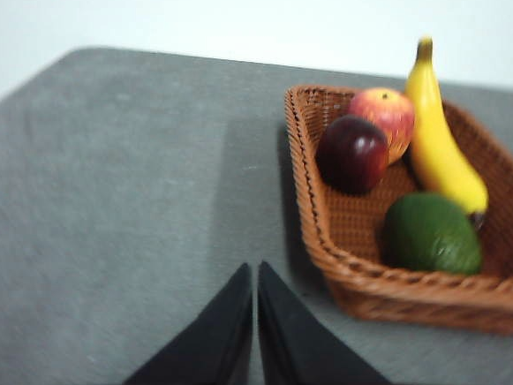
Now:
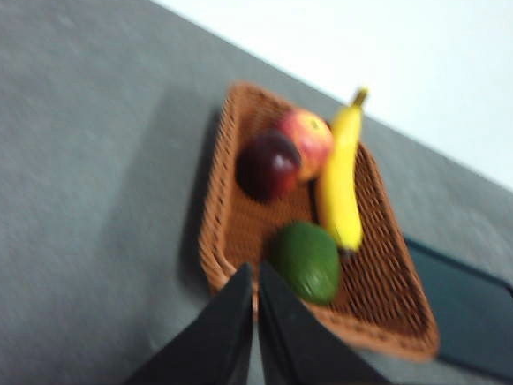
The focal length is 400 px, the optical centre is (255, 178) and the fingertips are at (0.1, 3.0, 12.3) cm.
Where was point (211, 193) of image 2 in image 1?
[300, 191]
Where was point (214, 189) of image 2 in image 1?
[301, 186]
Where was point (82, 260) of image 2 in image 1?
[196, 296]
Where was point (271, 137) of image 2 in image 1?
[344, 122]
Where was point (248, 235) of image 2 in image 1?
[356, 231]
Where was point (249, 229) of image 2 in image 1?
[354, 224]
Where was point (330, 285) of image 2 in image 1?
[472, 252]
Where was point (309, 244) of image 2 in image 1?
[428, 212]
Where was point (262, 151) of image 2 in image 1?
[340, 139]
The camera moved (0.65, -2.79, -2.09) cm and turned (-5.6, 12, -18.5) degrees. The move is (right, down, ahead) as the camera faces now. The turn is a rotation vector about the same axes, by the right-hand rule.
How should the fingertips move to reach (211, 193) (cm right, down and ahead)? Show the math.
Match in image 1: (300, 191)
Lens distortion: small
Without the rotation = (300, 191) rotated by (5.6, -12, 18.5) degrees = (217, 153)
Shift in y = 153 - 193 = -40 px
Pixels from centre = 153 - 178 = -25 px
Depth = (focal length * move down - pixels from centre * move ahead) / shift = (400 * (-2.79) - (-25) * (-2.09)) / (-40) = (-1116 - 52.25) / (-40) = -1168.25 / (-40) = 29.2 cm
Right of the camera = (x - centre x) * depth / focal length = (211 - 255) * 29.2 / 400 = -3.2 cm
Down from the camera = (y - centre y) * depth / focal length = (193 - 178) * 29.2 / 400 = 1.1 cm
Offset = (right, down, depth) - fingertips = (-3.2, 1.1, 29.2) - (0.1, 3.0, 12.3) = (-3.3, -1.9, 16.9) cm
Is that point where the fingertips would close? no
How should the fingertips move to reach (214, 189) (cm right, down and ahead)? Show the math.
Match in image 1: (301, 186)
Lens distortion: small
Without the rotation = (301, 186) rotated by (5.6, -12, 18.5) degrees = (220, 148)
Shift in y = 148 - 189 = -41 px
Pixels from centre = 148 - 178 = -30 px
Depth = (focal length * move down - pixels from centre * move ahead) / shift = (400 * (-2.79) - (-30) * (-2.09)) / (-41) = (-1116 - 62.7) / (-41) = -1178.7 / (-41) = 28.7 cm
Right of the camera = (x - centre x) * depth / focal length = (214 - 255) * 28.7 / 400 = -2.9 cm
Down from the camera = (y - centre y) * depth / focal length = (189 - 178) * 28.7 / 400 = 0.8 cm
Offset = (right, down, depth) - fingertips = (-2.9, 0.8, 28.7) - (0.1, 3.0, 12.3) = (-3.0, -2.2, 16.4) cm
Is that point where the fingertips would close? no
